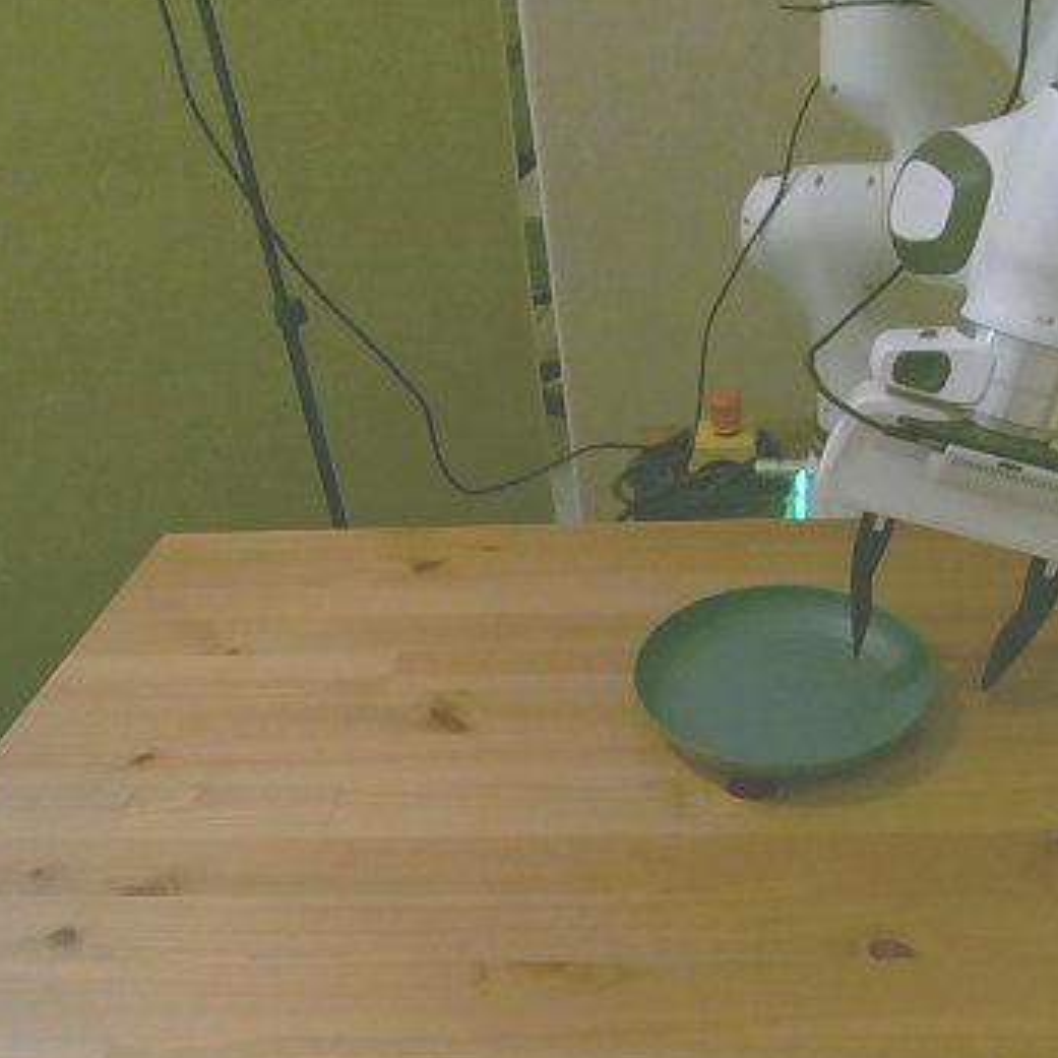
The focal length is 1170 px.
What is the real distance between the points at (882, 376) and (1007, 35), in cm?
29.4
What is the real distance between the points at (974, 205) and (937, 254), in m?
0.03
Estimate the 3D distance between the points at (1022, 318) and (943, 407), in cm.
6.6
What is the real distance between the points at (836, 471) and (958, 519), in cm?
7.9
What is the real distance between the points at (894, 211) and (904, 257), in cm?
3.0
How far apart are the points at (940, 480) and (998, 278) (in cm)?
12.0
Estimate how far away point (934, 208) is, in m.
0.67
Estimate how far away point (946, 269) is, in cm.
67.8
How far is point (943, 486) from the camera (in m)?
0.70
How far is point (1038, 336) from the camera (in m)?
0.63
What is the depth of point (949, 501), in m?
0.70
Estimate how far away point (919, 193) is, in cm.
68.7
